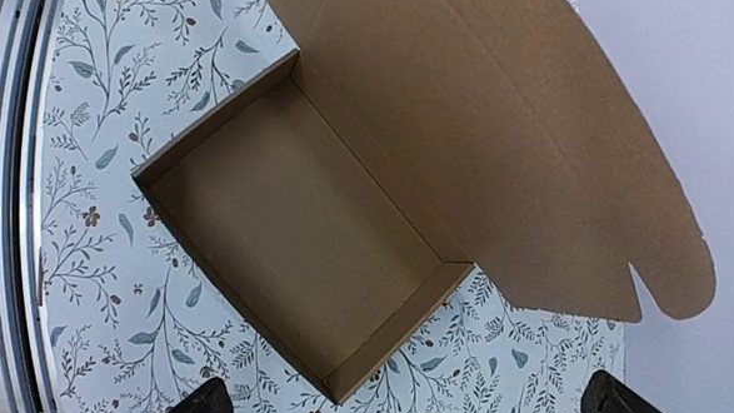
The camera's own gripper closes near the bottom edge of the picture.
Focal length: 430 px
planar fingertip move to the cardboard at (448, 127): right 0.029 metres and up 0.008 metres
approach-axis distance from the fingertips to the cardboard at (448, 127): 0.195 metres
